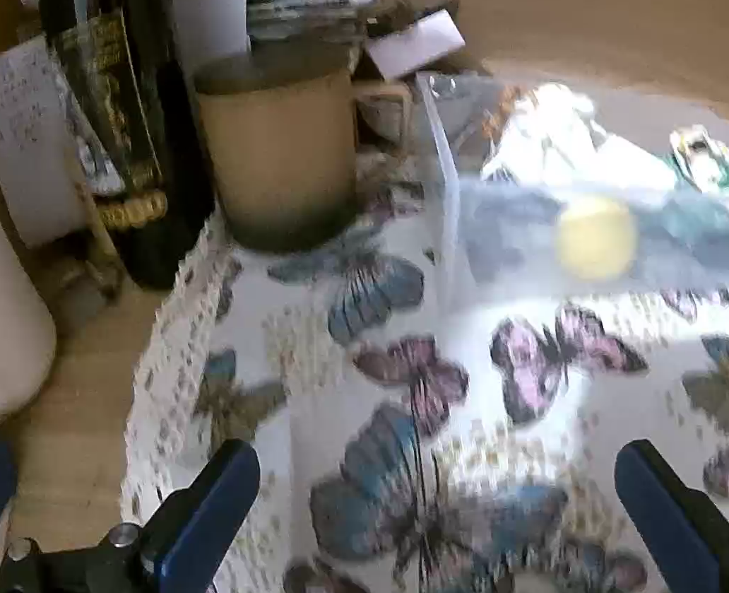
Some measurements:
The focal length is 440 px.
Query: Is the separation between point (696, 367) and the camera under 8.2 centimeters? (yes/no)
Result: No
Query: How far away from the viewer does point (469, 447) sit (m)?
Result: Roughly 0.16 meters.
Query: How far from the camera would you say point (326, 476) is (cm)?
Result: Roughly 15 centimeters.
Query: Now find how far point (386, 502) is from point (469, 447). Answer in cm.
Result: About 4 centimeters apart.
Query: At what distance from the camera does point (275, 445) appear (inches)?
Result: About 6 inches from the camera.
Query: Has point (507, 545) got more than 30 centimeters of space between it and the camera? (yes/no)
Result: No
